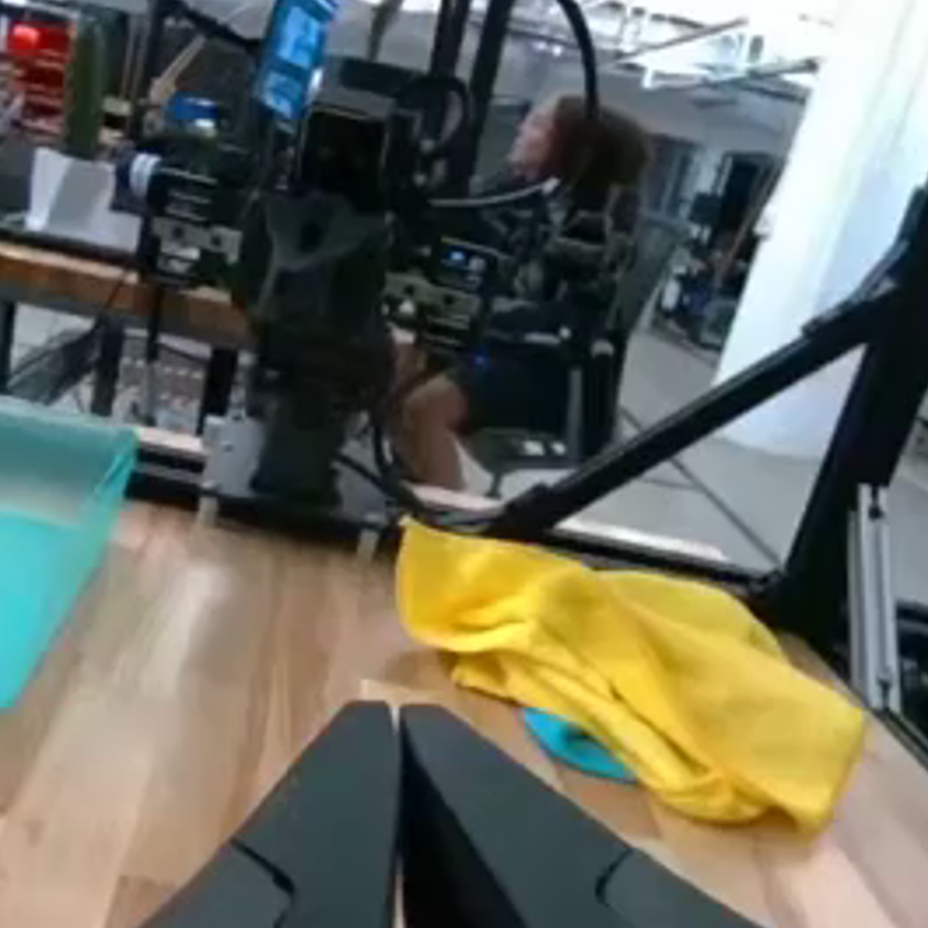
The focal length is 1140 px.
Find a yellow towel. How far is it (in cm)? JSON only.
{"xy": [632, 653], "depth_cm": 57.8}
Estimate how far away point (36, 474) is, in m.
0.720
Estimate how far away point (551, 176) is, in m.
0.587
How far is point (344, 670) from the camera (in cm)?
59.1
